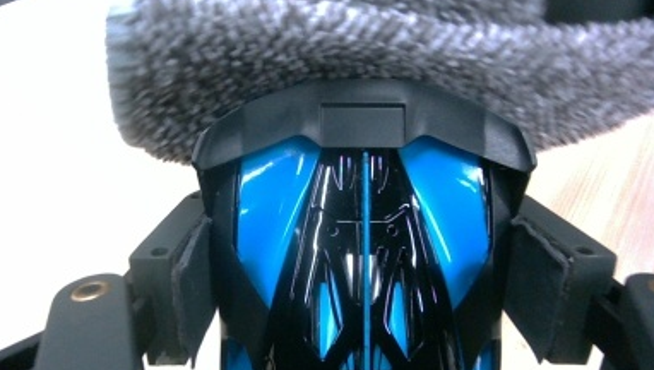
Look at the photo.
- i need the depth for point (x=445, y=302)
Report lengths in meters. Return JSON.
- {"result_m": 0.076}
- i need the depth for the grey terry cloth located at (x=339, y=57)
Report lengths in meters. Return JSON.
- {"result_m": 0.073}
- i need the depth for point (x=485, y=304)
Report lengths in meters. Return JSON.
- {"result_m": 0.077}
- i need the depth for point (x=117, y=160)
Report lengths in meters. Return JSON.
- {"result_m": 0.224}
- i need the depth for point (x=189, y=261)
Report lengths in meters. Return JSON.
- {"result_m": 0.067}
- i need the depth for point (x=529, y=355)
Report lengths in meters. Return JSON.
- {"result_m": 0.181}
